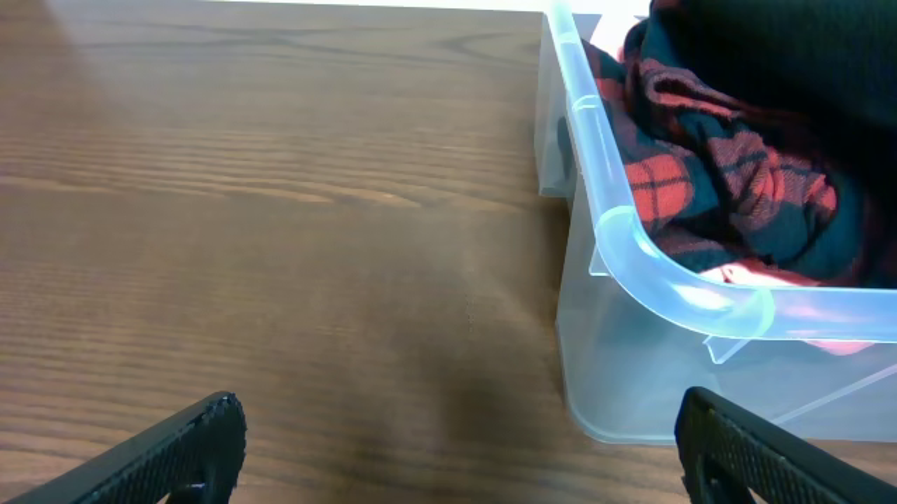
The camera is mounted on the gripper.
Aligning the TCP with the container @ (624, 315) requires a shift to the right.
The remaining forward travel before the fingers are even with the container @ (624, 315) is 4.9 centimetres.
